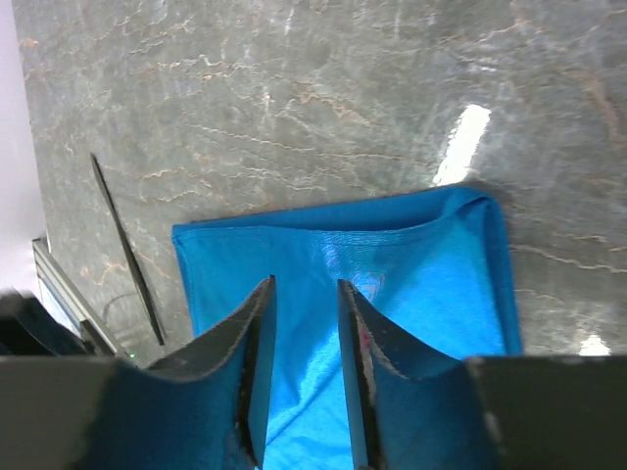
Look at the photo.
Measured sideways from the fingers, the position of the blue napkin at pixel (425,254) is 2 inches to the right.
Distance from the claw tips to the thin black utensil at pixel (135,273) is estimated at 12 inches.
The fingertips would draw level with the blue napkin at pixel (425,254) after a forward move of 1 inch.
